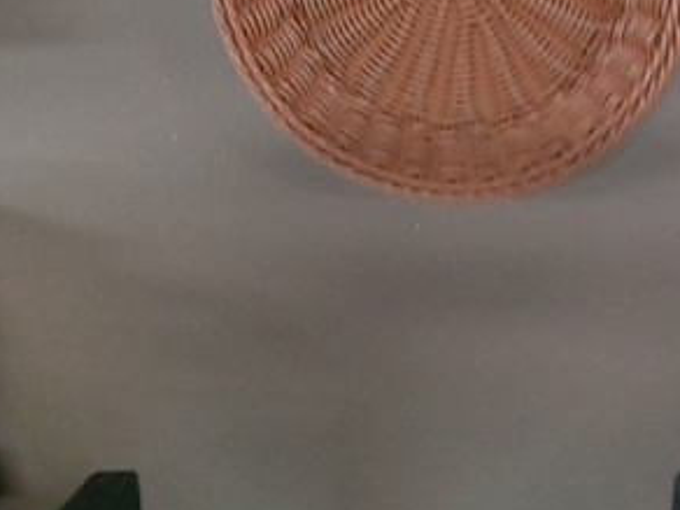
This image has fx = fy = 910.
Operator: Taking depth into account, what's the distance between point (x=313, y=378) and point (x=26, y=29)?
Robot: Roughly 31.2 centimetres.
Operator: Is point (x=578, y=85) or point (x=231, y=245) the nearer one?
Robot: It's point (x=578, y=85).
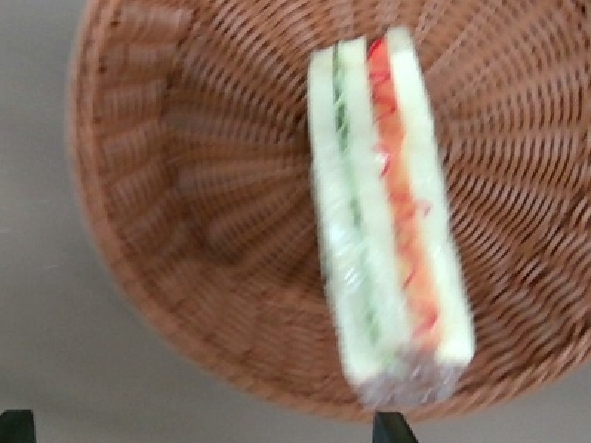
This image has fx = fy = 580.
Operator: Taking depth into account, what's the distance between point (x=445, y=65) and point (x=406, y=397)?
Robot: Roughly 16.1 centimetres.
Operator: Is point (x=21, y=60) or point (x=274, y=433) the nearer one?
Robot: It's point (x=21, y=60).
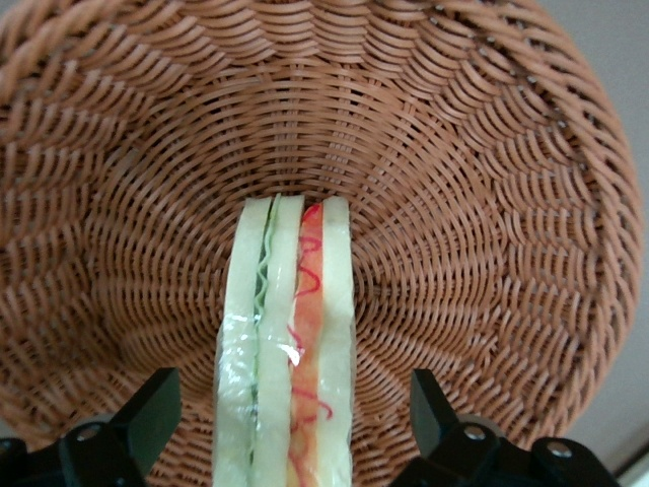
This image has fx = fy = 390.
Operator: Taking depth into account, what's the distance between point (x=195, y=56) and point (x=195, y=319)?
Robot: Roughly 12.8 centimetres.
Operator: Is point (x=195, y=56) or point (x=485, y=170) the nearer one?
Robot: It's point (x=195, y=56).
